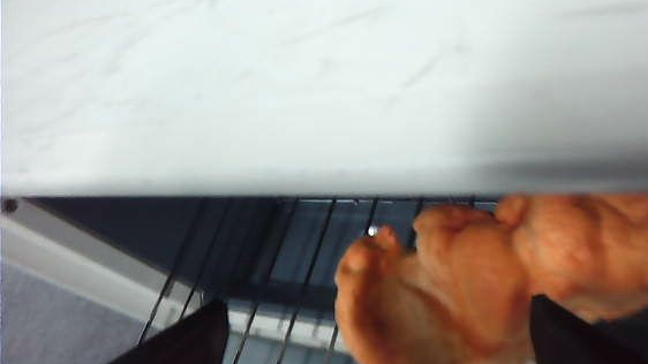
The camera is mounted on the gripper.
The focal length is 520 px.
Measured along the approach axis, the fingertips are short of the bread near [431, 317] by 2 centimeters.
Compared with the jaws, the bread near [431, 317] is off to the right.
